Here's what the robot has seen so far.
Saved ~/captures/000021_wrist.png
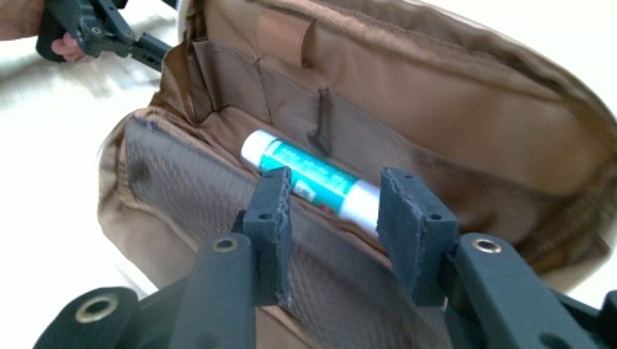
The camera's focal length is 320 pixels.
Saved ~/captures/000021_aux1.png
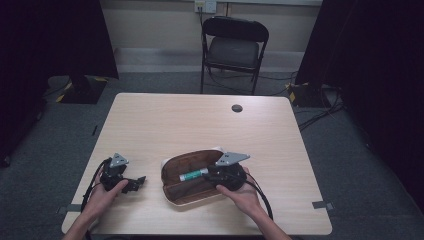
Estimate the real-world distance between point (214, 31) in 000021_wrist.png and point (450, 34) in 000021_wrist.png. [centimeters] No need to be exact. 13 cm
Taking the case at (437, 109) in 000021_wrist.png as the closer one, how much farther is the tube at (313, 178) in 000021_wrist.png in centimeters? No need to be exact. 5 cm
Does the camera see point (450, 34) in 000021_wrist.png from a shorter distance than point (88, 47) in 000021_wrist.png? Yes
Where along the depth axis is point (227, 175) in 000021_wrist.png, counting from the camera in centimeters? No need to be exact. 14 cm
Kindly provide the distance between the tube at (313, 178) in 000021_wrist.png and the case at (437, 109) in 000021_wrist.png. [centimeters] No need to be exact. 8 cm
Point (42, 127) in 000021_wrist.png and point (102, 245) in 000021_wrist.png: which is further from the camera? Point (42, 127) in 000021_wrist.png
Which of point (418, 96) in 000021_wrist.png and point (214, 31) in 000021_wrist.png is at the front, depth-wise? Point (418, 96) in 000021_wrist.png
